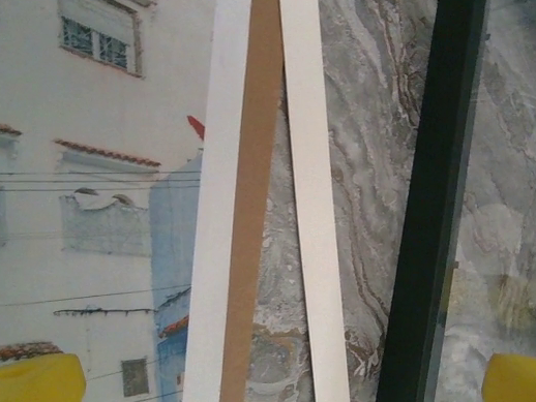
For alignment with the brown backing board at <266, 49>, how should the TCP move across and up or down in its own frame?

left by 8 millimeters, up by 65 millimeters

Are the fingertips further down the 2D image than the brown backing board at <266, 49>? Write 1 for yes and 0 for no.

1

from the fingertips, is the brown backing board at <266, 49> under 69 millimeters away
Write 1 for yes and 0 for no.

0

